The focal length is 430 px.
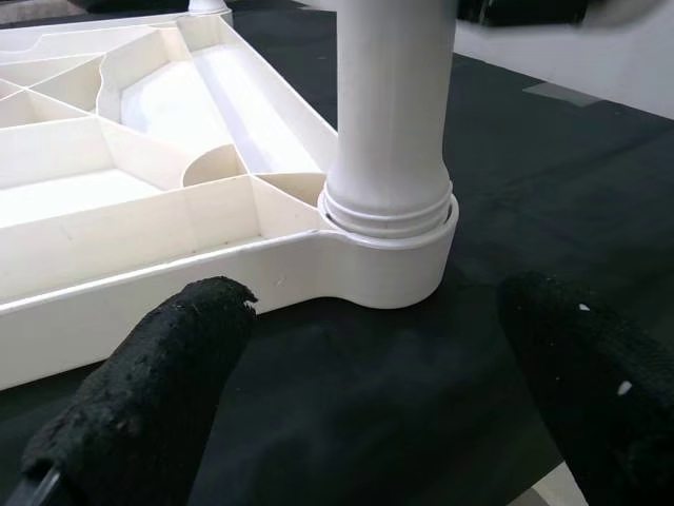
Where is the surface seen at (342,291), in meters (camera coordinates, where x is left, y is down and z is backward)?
(0.000, 0.015, -0.183)

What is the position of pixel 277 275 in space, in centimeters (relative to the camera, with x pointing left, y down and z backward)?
(2.5, 0.8, -16.8)

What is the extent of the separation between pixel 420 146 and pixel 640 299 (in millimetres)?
128

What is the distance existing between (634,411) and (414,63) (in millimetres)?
104

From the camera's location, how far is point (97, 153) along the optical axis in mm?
280

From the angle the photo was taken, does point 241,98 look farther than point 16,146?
Yes

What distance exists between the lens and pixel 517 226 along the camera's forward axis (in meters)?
0.233

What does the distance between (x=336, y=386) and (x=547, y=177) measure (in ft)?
0.655

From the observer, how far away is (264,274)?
0.165 metres

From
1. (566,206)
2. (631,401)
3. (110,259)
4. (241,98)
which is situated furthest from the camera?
(241,98)

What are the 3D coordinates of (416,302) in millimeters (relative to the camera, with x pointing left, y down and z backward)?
(-31, 20, -182)

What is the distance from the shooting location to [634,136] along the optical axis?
0.322 metres

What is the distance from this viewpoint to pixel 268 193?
0.630 feet

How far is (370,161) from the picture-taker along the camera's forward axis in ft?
0.488

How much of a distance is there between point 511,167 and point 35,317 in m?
0.266

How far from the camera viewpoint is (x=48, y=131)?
26.2 cm

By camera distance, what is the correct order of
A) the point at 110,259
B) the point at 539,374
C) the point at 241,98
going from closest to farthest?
1. the point at 539,374
2. the point at 110,259
3. the point at 241,98

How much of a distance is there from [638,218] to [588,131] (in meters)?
0.125

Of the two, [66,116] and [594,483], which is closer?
[594,483]

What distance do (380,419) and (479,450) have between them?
1.30 inches

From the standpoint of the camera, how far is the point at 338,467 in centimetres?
13.4

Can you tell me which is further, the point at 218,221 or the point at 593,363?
the point at 218,221

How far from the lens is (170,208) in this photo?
0.190m
